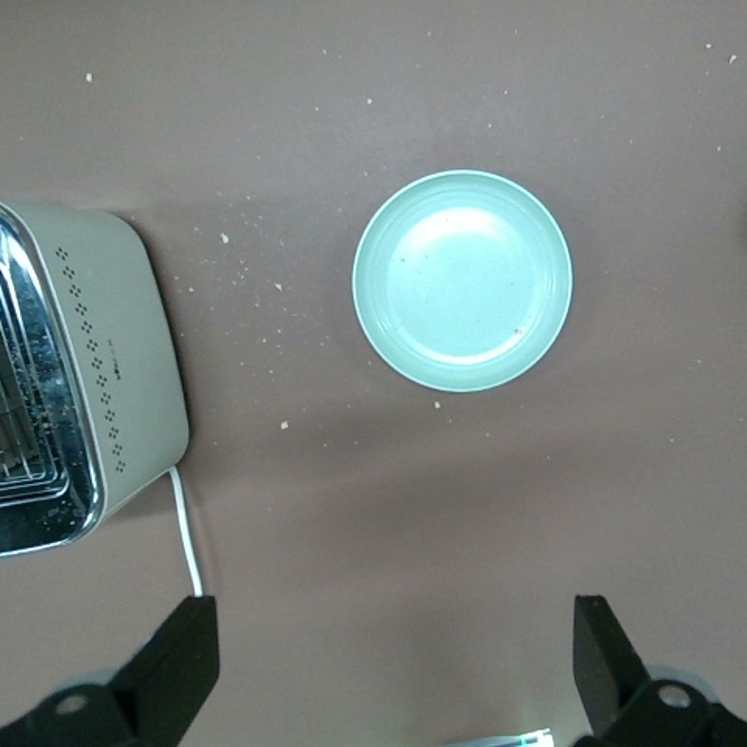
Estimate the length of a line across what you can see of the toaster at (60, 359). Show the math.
Actual size ≈ 24.6 cm
Edges: (60, 206), (60, 543)
Size in the image = 543 - 206 = 337 px
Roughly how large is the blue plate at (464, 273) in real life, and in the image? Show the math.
Actual size ≈ 19.8 cm
Edges: (462, 171), (462, 391)
Size in the image = 391 - 171 = 220 px
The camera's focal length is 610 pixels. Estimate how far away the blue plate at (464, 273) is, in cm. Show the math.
Distance = focal length * actual size / size in the image = 610 * 19.8 / 220 = 54.9 cm
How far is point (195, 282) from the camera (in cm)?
56.2
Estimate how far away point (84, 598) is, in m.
0.623
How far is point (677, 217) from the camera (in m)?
0.557
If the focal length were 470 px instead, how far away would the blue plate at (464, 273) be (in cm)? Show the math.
Distance = focal length * actual size / size in the image = 470 * 19.8 / 220 = 42.3 cm
